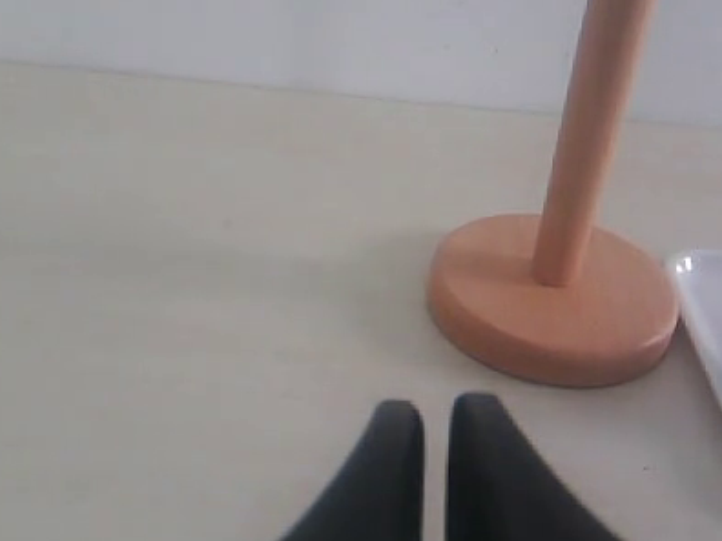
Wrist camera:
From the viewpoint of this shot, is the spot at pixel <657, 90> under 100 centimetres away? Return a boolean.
true
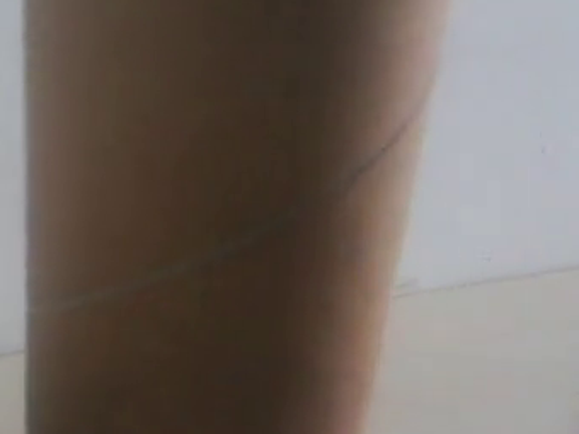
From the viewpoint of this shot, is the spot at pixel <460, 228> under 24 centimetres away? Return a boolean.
false
